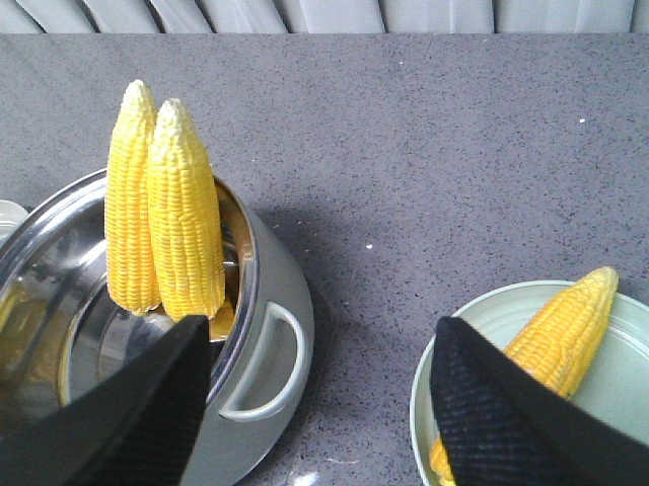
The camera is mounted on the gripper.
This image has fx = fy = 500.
To center the green plate on the gripper's axis, what sideways and vertical motion is required? Roughly is fine.

199 millimetres to the right, 154 millimetres down

Check: the cob at (555,348) lies to the left of the end effector? Yes or no?

no

How far in the gripper's pointing direction does the green plate lie beyond the fingertips? Roughly is fine.

177 millimetres

how far do I still have to push forward to be even with the cob at (555,348)
Roughly is fine.

168 millimetres

